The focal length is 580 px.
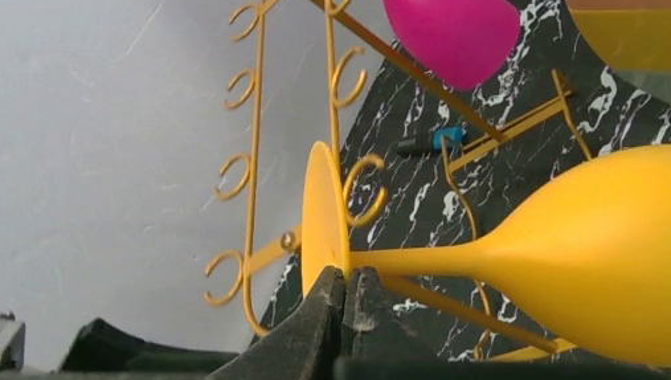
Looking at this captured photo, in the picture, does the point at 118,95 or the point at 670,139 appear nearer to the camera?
the point at 670,139

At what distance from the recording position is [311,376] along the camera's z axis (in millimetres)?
76

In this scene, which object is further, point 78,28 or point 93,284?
point 93,284

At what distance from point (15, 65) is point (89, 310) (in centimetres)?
31.3

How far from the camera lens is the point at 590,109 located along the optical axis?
1.942 ft

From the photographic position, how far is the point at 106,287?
30.41 inches

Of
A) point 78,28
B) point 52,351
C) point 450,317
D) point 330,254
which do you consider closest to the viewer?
point 330,254

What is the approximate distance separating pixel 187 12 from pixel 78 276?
0.365 metres

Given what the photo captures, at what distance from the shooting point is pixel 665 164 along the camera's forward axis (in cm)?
17.6

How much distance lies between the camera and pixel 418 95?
80.8 cm

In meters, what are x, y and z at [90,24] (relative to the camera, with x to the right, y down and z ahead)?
(-0.289, -0.196, 0.708)

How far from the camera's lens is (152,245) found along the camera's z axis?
79.5 centimetres

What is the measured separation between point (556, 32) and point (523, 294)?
574 millimetres

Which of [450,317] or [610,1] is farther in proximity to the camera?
[450,317]

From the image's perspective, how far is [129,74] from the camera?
740 mm

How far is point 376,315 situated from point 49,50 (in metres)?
0.700

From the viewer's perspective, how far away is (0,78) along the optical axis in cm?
66.9

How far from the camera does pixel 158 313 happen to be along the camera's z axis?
0.817 meters

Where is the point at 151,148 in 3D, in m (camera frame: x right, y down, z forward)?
(-0.239, -0.053, 0.771)

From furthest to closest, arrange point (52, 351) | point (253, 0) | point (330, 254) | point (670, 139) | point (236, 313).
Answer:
point (236, 313)
point (253, 0)
point (52, 351)
point (670, 139)
point (330, 254)

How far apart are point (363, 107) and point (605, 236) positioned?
744 millimetres

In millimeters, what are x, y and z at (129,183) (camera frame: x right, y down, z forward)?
(-266, -8, 763)

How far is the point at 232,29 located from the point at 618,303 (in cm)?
71.7
